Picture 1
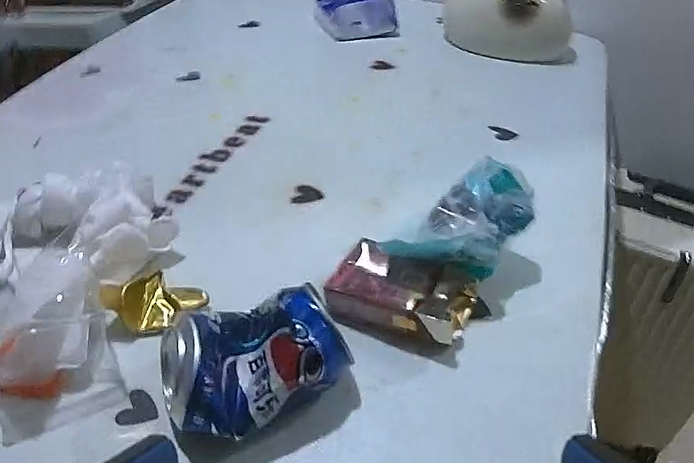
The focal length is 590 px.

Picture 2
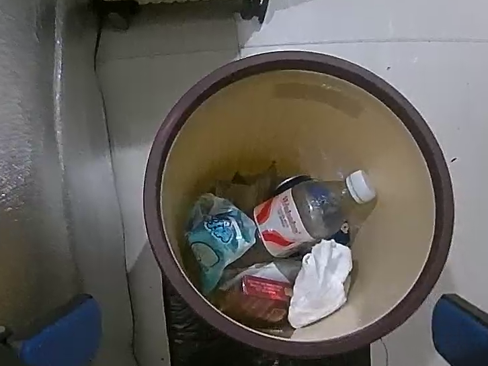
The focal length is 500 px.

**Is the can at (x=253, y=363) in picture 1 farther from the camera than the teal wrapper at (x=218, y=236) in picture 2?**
no

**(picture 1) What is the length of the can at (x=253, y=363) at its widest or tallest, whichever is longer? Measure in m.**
0.10 metres

